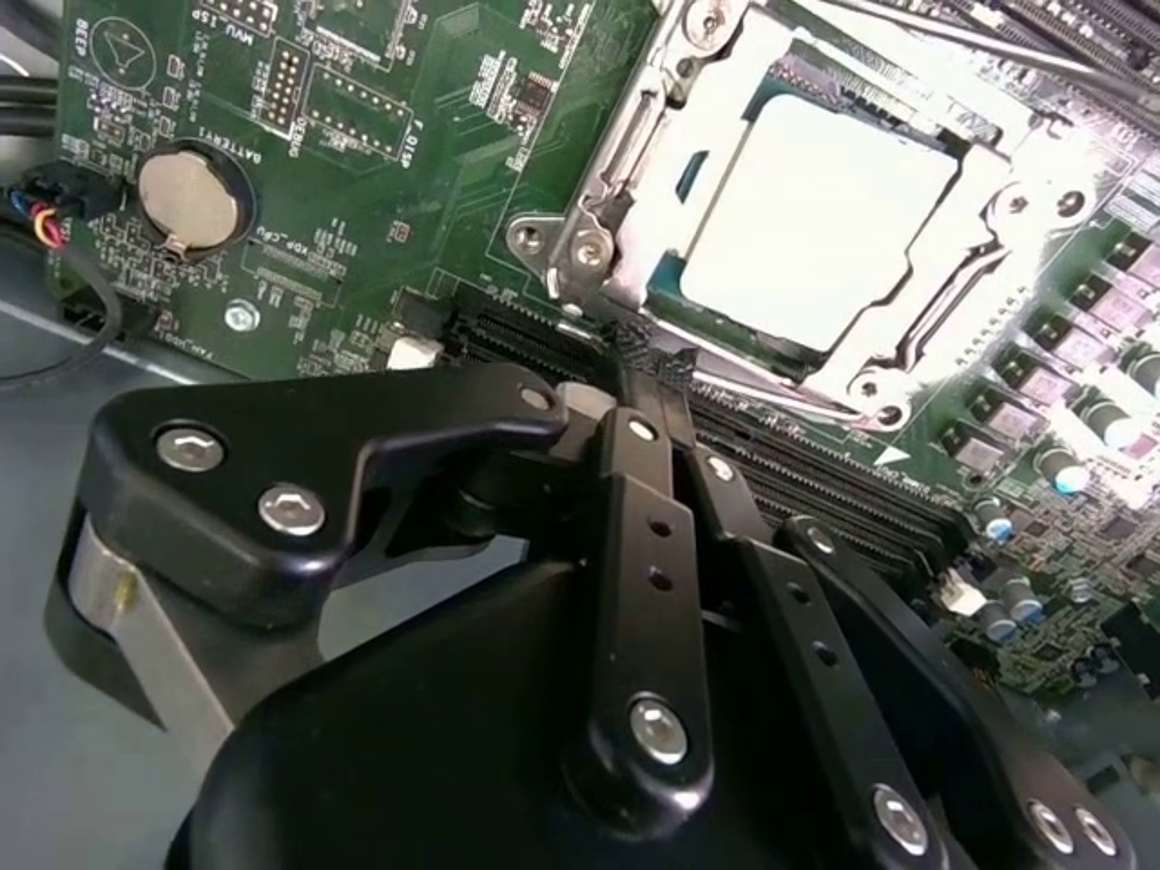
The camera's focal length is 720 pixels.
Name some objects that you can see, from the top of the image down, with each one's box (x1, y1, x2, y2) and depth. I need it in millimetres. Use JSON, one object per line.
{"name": "green motherboard", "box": [60, 0, 1160, 696], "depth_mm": 144}
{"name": "black cable connector", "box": [16, 161, 127, 221], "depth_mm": 143}
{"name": "silver cylindrical capacitor", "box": [1127, 353, 1160, 399], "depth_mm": 158}
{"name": "silver cylindrical capacitor", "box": [1082, 401, 1142, 450], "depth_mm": 160}
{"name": "silver cylindrical capacitor", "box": [1037, 448, 1091, 495], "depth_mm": 167}
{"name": "silver cylindrical capacitor", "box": [973, 497, 1015, 544], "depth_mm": 177}
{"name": "silver cylindrical capacitor", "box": [1000, 576, 1044, 624], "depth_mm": 191}
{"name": "silver cylindrical capacitor", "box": [1066, 576, 1095, 604], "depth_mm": 194}
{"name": "silver cylindrical capacitor", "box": [975, 602, 1019, 645], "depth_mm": 196}
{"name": "silver cylindrical capacitor", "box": [1088, 643, 1120, 674], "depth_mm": 207}
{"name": "silver cylindrical capacitor", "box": [1069, 656, 1098, 689], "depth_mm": 210}

